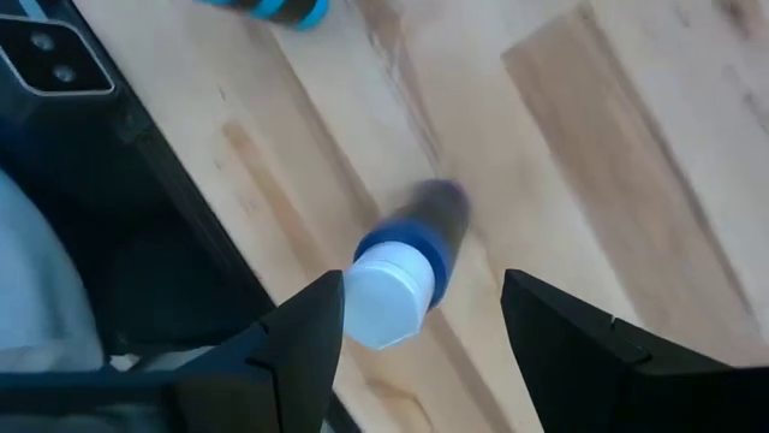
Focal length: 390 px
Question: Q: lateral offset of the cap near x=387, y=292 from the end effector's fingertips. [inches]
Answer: Left: 0.4 in

